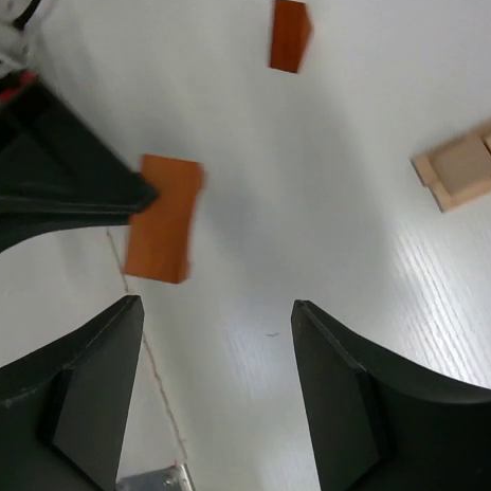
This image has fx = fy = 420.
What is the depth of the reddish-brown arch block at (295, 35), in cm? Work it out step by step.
Real size ≈ 3.2 cm
Edges: (272, 34), (309, 37)
Size in pixels = sqrt((309 - 272)^2 + (37 - 34)^2) = 37 px
Distance from the camera = focal length * real size / size in pixels = 420 * 3.2 / 37 = 36.3 cm
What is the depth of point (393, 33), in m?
0.346
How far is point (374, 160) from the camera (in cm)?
35.3
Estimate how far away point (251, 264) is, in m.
0.392
